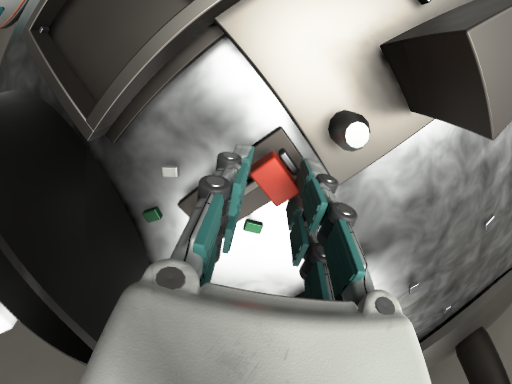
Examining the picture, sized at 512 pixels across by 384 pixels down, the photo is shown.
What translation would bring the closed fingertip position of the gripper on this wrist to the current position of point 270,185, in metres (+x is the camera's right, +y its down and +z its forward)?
(0.000, -0.005, 0.006)

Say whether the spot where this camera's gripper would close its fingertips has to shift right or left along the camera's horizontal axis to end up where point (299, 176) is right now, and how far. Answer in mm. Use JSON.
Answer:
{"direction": "right", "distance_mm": 21}

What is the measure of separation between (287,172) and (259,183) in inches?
0.85

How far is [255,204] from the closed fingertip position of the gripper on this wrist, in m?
0.050

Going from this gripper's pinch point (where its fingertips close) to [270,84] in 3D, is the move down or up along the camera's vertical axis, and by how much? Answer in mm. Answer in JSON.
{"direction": "up", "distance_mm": 74}

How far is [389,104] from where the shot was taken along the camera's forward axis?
0.453 feet

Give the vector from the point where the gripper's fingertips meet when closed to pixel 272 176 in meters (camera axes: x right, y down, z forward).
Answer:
(0.001, -0.011, 0.003)

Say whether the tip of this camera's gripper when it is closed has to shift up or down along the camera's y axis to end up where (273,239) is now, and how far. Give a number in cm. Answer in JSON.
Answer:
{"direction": "down", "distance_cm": 5.1}

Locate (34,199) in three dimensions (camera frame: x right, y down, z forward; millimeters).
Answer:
(-166, 6, 103)

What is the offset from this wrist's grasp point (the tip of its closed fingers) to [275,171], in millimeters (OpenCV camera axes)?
(3, -15, 1)

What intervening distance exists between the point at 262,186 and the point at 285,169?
20mm

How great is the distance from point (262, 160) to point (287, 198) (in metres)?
0.033

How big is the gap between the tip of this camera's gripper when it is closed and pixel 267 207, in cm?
6.9

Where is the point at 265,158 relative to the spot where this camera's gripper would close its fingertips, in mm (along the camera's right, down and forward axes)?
(-3, -25, 6)

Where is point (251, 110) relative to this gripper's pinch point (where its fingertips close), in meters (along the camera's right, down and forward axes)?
(-0.014, -0.069, 0.025)

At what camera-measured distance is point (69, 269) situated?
0.385ft

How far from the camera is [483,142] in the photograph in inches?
6.69

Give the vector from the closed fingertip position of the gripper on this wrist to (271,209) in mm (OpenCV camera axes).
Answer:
(5, 17, 69)

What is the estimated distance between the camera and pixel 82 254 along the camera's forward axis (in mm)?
135

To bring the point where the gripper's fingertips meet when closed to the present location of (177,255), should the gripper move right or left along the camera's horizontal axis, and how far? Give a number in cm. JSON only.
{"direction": "left", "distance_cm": 3.5}
